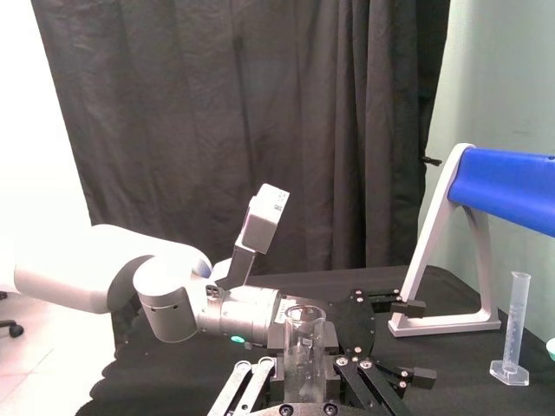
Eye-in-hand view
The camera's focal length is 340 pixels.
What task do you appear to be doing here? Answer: I seem to be handling clear lab glassware with a gripper.
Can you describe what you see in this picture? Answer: A white robot arm reaches over a black-covered table in front of a dark curtain, with a clear glass vessel by the gripper, and a clear graduated cylinder and a blue and white stand on the right.
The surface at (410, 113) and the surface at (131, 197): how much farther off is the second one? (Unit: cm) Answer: 43.4 cm.
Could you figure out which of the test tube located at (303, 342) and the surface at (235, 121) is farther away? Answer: The surface at (235, 121).
